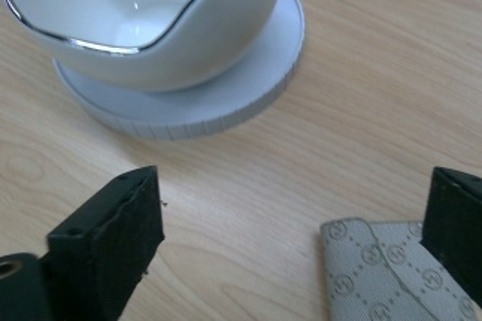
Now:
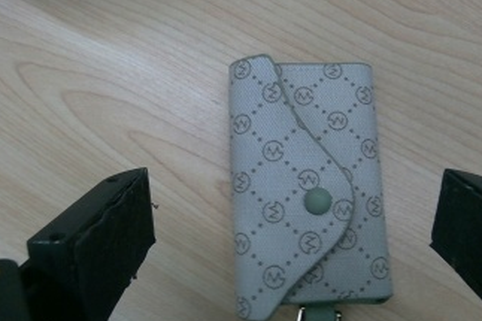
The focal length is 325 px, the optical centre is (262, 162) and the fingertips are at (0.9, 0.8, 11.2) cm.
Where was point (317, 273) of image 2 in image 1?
out of view
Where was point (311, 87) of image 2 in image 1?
[400, 245]
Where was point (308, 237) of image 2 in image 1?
out of view
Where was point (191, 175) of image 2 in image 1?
out of view
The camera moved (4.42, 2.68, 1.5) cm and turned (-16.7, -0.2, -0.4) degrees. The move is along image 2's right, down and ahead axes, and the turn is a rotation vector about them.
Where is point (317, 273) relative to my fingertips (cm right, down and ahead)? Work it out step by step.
In image 1: out of view, so can't triangulate
Depth ≈ 12.5 cm
Right of the camera = (x - centre x) × depth / focal length = (317 - 262) × 12.5 / 325 = 2.1 cm
Down from the camera = (y - centre y) × depth / focal length = (273 - 162) × 12.5 / 325 = 4.3 cm
From the fingertips = (right, down, depth) - fingertips = (2.1, 4.3, 12.5) - (0.9, 0.8, 11.2) = (1.2, 3.5, 1.3) cm
Is that point where the fingertips would close? no
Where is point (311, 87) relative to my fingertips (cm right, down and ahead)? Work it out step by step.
In image 1: (400, 245)
Lens distortion: small
Corrected for the turn = (400, 245) rotated by (16.7, 0.2, 0.4) degrees = (397, 150)
Parallax in x = 397 - 311 = 86 px
Pixels from centre = 397 - 262 = 135 px
Depth = (focal length × move right - pixels from centre × move ahead) / parallax = (325 × 4.42 - 135 × 1.5) / 86 = (1436.5 - 202.5) / 86 = 1234 / 86 = 14.3 cm
Right of the camera = (x - centre x) × depth / focal length = (311 - 262) × 14.3 / 325 = 2.2 cm
Down from the camera = (y - centre y) × depth / focal length = (87 - 162) × 14.3 / 325 = -3.3 cm
From the fingertips = (right, down, depth) - fingertips = (2.2, -3.3, 14.3) - (0.9, 0.8, 11.2) = (1.3, -4.1, 3.1) cm
Is that point where the fingertips would close? no
